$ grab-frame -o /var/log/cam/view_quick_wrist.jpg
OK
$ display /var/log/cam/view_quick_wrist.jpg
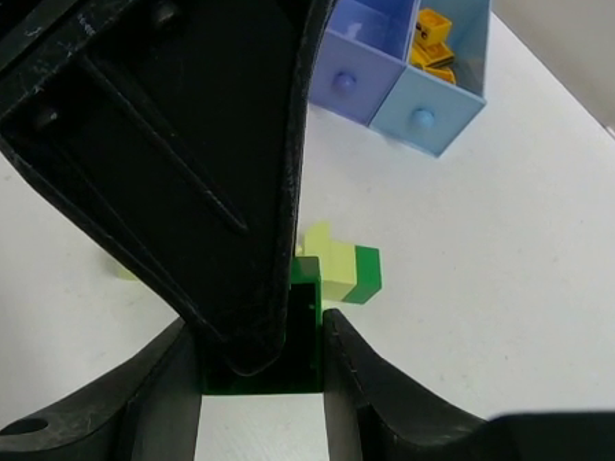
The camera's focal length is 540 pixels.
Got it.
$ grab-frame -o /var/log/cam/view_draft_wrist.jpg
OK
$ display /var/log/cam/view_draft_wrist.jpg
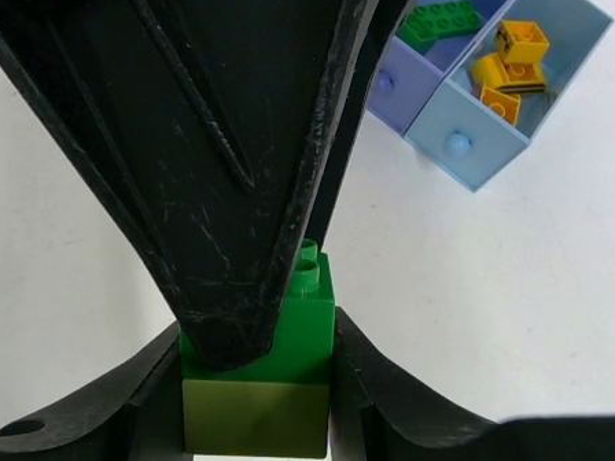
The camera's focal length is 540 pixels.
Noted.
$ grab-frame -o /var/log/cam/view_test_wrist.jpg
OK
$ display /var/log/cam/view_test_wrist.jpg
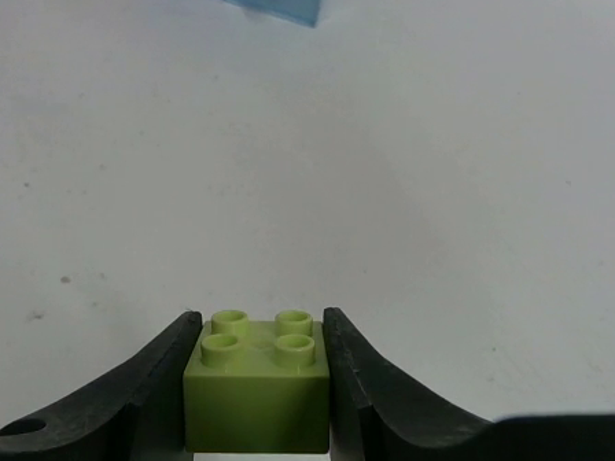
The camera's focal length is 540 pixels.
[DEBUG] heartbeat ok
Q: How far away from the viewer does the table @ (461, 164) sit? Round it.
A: ~0.39 metres
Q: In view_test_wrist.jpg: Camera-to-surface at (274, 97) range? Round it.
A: ~0.39 metres
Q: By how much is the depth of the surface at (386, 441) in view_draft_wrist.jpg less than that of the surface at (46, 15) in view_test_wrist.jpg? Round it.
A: 0.32 metres
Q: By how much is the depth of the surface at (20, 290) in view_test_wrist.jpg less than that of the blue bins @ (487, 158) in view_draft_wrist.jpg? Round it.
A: 0.08 metres
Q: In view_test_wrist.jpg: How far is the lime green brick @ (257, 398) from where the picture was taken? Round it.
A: ~0.11 metres
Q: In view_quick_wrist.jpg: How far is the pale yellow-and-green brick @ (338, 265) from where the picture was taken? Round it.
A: ~0.38 metres
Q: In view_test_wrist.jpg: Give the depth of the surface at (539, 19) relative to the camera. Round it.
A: ~0.45 metres
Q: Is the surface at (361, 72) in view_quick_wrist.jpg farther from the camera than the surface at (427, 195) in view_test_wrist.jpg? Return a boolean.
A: true
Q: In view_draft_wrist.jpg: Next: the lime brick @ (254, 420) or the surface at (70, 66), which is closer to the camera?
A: the surface at (70, 66)
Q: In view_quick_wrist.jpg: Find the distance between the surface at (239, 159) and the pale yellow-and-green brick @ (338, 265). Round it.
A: ~0.27 metres
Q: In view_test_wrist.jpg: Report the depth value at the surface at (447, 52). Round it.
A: ~0.42 metres
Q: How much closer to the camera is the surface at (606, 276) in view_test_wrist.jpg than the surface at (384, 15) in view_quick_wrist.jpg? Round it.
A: 0.21 metres
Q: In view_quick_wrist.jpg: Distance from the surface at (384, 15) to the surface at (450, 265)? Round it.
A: ~0.29 metres
